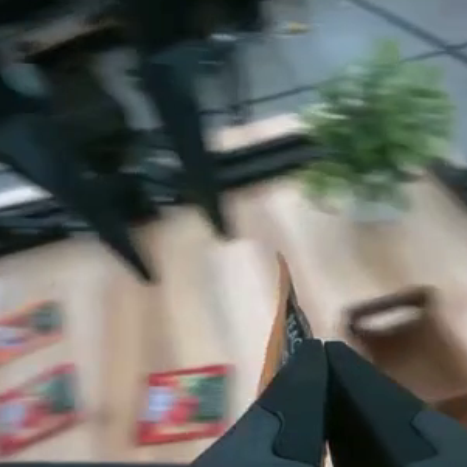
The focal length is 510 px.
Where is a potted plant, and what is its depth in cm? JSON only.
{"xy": [377, 121], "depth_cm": 45.0}
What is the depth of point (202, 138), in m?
0.151
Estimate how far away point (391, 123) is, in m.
0.445
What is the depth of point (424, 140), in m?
0.457
